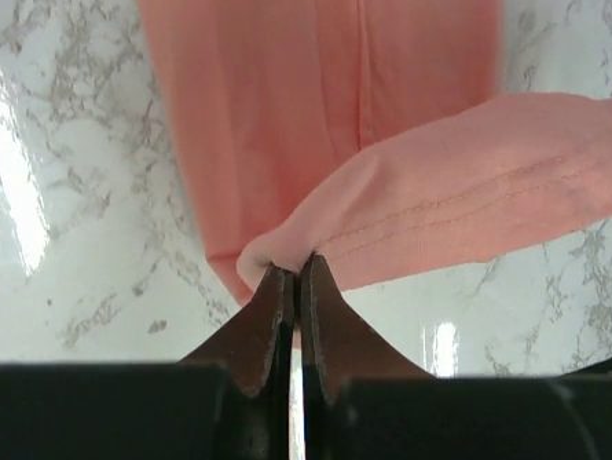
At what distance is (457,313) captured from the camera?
38.4cm

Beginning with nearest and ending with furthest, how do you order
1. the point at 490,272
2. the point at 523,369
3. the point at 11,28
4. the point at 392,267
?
the point at 392,267 < the point at 11,28 < the point at 490,272 < the point at 523,369

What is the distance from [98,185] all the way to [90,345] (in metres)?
0.092

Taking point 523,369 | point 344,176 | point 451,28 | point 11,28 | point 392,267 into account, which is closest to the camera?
point 344,176

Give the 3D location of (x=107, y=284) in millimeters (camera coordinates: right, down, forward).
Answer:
(-106, 29, 291)

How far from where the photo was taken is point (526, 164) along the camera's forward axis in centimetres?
17.1

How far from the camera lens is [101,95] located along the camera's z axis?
25.7 centimetres

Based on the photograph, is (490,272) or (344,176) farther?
(490,272)

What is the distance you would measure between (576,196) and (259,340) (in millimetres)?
139

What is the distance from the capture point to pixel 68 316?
29.0 cm

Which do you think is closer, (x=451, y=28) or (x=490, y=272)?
(x=451, y=28)

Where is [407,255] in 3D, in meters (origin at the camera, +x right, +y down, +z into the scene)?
(0.031, 0.008, 0.166)

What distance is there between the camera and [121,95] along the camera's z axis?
0.260m

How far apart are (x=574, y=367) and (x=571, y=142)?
336 mm

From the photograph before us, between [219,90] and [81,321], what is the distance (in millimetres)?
145

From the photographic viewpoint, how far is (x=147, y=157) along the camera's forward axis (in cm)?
27.4

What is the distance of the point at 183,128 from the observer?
0.895 ft

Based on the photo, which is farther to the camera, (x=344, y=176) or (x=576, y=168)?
(x=576, y=168)

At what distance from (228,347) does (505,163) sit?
0.116 meters

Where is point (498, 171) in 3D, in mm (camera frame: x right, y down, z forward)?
(60, -18, 167)

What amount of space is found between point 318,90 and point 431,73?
0.070 m

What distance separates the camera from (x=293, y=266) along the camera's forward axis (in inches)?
5.22

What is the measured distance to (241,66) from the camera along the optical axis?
0.267 metres
